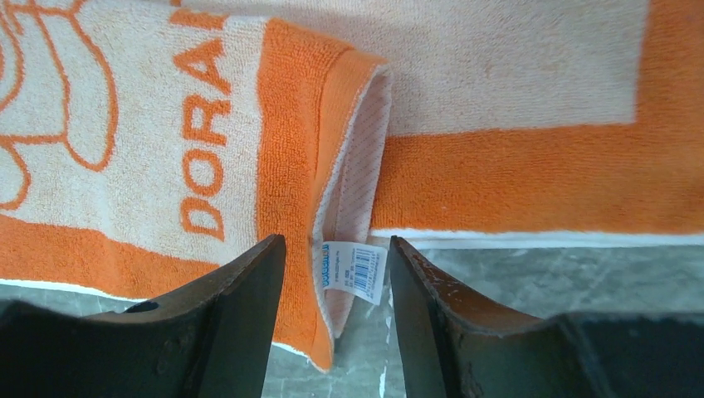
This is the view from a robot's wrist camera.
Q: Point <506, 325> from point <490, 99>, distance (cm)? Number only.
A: 11.4
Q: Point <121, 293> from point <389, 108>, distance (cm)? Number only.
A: 21.4
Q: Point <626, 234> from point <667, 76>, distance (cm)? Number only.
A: 6.2
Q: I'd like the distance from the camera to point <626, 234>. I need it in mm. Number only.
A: 149
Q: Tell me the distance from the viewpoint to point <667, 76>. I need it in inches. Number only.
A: 5.1
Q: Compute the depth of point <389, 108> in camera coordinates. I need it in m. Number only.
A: 0.159
